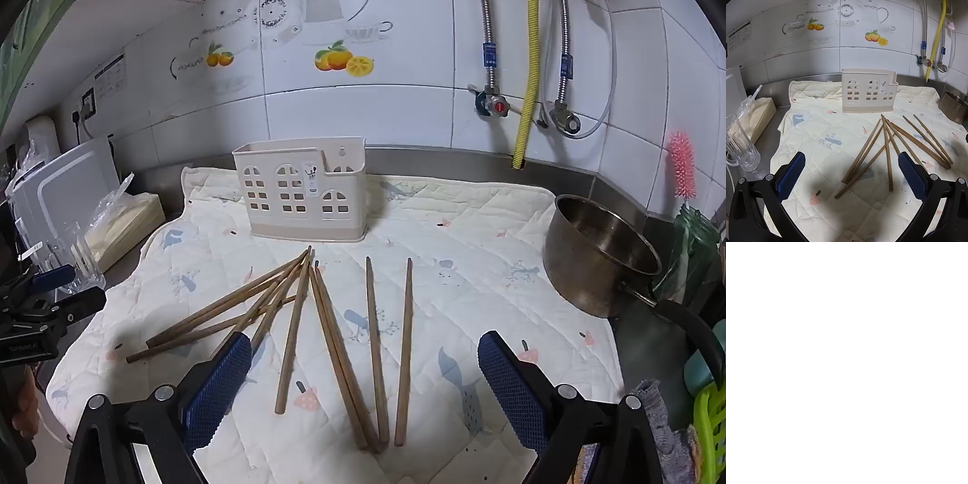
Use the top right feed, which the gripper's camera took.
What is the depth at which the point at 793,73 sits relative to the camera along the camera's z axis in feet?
1.354

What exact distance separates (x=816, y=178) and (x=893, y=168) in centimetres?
16.6

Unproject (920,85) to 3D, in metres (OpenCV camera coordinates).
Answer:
(0.375, -0.184, 0.481)

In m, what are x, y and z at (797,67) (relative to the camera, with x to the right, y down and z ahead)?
(-0.206, -0.217, 0.403)

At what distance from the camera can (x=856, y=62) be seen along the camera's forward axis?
42.4cm

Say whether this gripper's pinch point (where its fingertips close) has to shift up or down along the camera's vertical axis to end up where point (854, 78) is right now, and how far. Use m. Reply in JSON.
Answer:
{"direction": "up", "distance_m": 0.161}

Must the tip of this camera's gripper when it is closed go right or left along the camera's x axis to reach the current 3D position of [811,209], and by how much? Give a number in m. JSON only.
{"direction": "left", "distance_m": 0.070}

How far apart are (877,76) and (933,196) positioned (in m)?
0.335

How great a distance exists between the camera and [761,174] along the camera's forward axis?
0.663 feet

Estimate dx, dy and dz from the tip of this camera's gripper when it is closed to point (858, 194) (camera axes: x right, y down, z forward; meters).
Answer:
(0.014, 0.101, 0.049)

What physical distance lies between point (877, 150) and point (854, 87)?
198 mm

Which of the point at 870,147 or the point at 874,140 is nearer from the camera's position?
the point at 870,147

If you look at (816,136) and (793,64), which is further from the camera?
(793,64)

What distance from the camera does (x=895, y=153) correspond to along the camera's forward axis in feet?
0.836

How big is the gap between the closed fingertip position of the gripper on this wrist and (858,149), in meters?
0.145

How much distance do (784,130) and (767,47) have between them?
1.196 ft

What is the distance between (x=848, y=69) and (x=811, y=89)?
159 millimetres

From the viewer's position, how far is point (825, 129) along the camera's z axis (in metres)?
0.327

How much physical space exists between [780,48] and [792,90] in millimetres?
195

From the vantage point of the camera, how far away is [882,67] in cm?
44.5

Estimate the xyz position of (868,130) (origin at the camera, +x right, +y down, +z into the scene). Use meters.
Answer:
(0.063, 0.029, 0.324)

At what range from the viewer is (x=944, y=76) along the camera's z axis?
47.8 cm

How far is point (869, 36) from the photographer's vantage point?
0.358 metres

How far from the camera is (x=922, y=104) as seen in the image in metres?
0.463

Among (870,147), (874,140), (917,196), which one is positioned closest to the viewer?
(917,196)

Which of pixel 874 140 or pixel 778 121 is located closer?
pixel 874 140

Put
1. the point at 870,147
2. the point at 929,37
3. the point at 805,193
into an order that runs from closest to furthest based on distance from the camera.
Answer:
the point at 805,193, the point at 870,147, the point at 929,37
